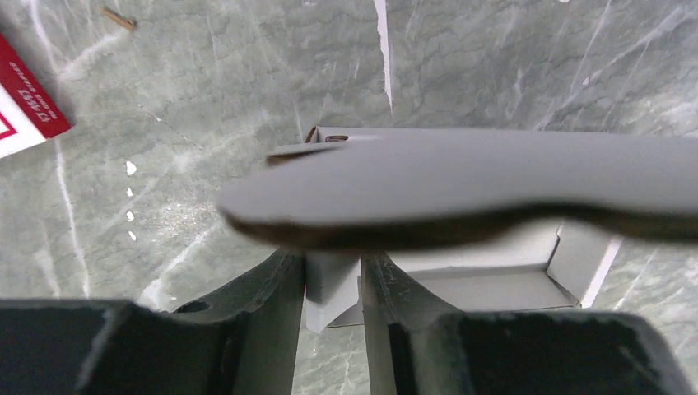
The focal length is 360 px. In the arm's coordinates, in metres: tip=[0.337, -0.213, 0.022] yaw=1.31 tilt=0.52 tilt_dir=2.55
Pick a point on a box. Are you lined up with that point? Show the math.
Box: pixel (32, 119)
Going straight down, the gripper lands at: (330, 230)
Error right in the picture ≈ -0.094 m
Error up in the picture ≈ 0.054 m
Picture right, in the arm's axes = (cos(yaw), sin(yaw)) = (cos(1.31), sin(1.31)) = (0.258, 0.966)
Picture up, in the arm's axes = (-sin(yaw), cos(yaw)) = (-0.966, 0.258)
Move = error right × picture right + error up × picture up = -0.094 × (0.258, 0.966) + 0.054 × (-0.966, 0.258) = (-0.076, -0.077) m
Target = tip + move = (0.337, -0.213) + (-0.076, -0.077) = (0.261, -0.290) m
Distance to move = √((-0.076)² + (-0.077)²) = 0.108 m
Lined up (within 0.02 m)? 0.108 ≥ 0.02, so no
